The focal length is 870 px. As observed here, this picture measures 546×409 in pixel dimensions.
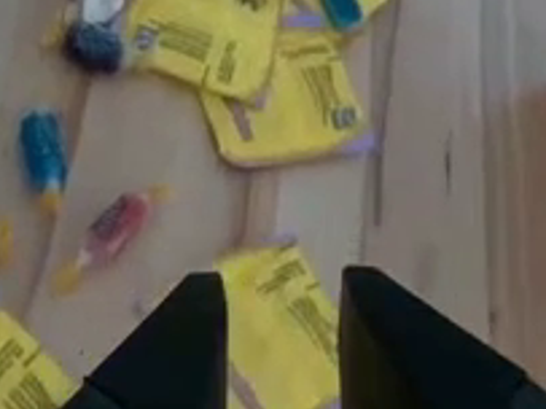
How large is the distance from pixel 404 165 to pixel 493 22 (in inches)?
5.27

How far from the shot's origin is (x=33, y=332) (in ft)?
1.030

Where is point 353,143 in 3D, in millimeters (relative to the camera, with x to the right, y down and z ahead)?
(37, -29, 420)

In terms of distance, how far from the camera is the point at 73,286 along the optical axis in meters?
0.329

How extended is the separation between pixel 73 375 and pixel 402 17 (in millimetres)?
275

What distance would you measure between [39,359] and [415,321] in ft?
0.776

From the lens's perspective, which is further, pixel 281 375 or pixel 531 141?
pixel 531 141

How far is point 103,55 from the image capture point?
1.197ft

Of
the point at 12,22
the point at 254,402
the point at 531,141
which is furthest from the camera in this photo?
the point at 531,141

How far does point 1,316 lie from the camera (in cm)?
30.0

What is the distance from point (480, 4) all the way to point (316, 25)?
0.129 meters

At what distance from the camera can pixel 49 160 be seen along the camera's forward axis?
0.333 metres

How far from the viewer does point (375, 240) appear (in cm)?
40.8

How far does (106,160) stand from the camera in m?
0.358

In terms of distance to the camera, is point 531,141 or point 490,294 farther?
point 531,141

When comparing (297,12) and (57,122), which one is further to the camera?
(297,12)

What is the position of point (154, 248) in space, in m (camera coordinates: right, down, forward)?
(-0.049, 0.018, 0.352)

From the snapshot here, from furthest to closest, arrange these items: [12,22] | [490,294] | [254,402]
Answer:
[490,294] > [12,22] > [254,402]

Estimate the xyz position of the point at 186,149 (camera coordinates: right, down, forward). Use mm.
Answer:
(-38, -24, 380)

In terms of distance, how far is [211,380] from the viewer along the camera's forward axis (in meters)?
0.080

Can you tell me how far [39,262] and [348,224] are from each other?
146mm

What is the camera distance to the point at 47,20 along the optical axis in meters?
0.373

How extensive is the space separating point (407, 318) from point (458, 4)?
448 millimetres
